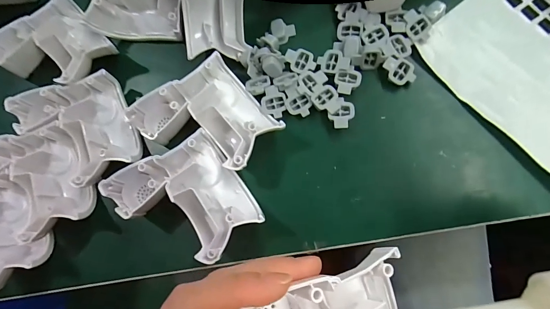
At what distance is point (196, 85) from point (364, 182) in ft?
0.541

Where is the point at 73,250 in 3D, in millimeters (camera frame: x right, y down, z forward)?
(-178, 84, 275)

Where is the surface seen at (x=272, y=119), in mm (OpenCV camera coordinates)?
(-2, -30, 265)

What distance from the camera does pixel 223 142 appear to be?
269 millimetres

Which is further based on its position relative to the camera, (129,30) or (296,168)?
(129,30)

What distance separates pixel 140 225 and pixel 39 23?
21.9 centimetres

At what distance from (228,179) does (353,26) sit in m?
0.170

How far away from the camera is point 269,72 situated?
27.1cm

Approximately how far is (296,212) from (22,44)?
0.968ft

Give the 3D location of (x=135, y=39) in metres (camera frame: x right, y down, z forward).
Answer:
(-0.135, -0.112, 0.302)

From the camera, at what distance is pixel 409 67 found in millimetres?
258

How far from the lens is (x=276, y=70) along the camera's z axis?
26.8 centimetres

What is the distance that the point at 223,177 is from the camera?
10.18 inches

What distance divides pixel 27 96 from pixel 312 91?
10.25 inches

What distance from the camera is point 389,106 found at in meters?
0.263

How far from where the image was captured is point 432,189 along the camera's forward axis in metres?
0.250

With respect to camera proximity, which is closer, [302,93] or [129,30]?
[302,93]

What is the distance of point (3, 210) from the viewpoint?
0.273m

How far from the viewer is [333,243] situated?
0.815 feet

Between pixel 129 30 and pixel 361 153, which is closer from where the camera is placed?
pixel 361 153
